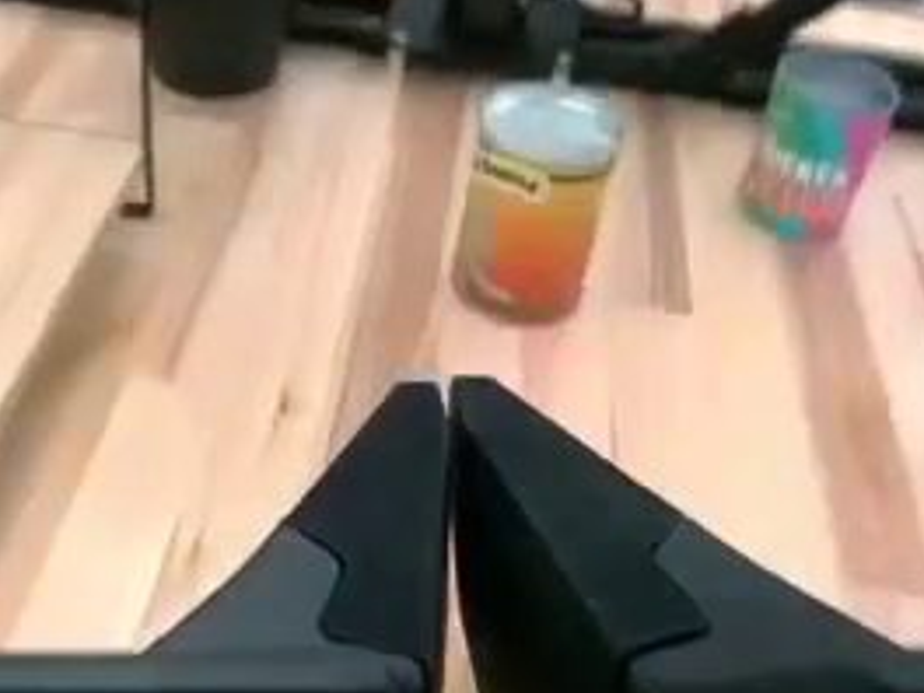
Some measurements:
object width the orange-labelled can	2.4 in
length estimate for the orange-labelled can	4.5 in
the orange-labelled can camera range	20.4 in
